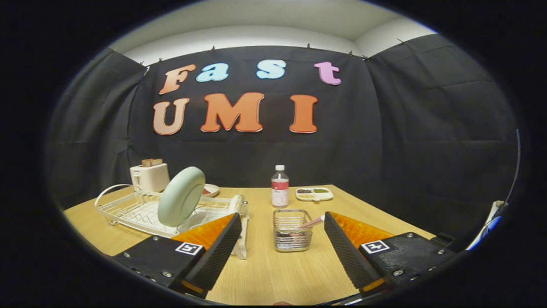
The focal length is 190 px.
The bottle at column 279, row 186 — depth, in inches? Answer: ~22.6 in.
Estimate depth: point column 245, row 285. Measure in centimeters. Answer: ~21.0 cm.
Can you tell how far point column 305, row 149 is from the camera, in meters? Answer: ~0.860 m.
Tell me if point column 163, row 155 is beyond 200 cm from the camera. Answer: No.
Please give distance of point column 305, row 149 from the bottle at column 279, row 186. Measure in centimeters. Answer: ~33.8 cm.
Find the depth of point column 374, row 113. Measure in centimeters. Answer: ~84.8 cm.
